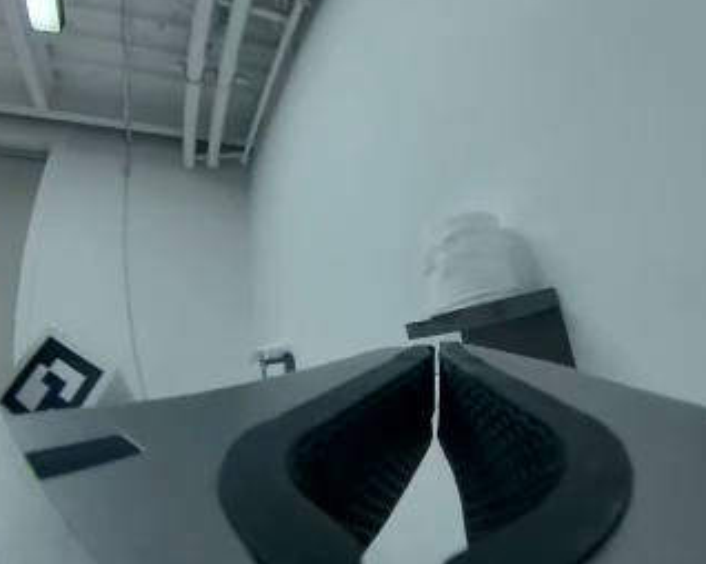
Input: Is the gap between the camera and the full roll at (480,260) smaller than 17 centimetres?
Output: No
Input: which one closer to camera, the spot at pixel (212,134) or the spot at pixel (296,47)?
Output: The spot at pixel (296,47)
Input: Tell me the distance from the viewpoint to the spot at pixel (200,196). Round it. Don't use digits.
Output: Two hundred thirty-nine centimetres
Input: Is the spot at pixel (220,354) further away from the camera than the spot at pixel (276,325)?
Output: Yes
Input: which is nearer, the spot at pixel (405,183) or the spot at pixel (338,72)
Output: The spot at pixel (405,183)
